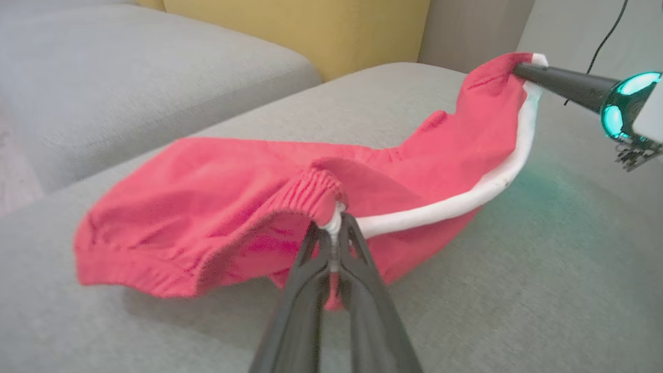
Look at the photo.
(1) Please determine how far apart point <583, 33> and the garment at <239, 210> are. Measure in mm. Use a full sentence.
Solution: distance from point <583, 33> to the garment at <239, 210> is roughly 1059 millimetres
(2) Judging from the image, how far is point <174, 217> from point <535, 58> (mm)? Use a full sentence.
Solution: The actual distance between point <174, 217> and point <535, 58> is close to 312 millimetres.
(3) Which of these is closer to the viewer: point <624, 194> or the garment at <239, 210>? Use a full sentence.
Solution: Depth-wise, of point <624, 194> and the garment at <239, 210>, the nearer is the garment at <239, 210>.
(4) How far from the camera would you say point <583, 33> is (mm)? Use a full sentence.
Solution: The z-distance from the camera to point <583, 33> is 772 millimetres.
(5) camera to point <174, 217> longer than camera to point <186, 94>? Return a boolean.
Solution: false
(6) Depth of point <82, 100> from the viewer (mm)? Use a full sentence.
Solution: The distance between the lens and point <82, 100> is 448 millimetres.
